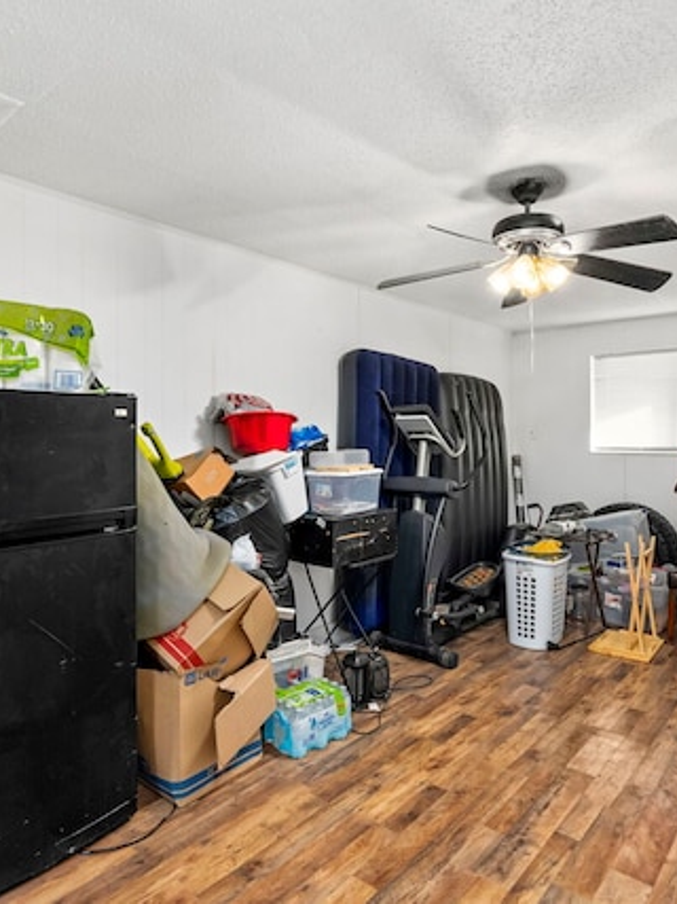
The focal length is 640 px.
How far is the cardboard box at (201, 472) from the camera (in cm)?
278.1
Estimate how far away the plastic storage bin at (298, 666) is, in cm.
300.2
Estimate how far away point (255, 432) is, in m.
3.174
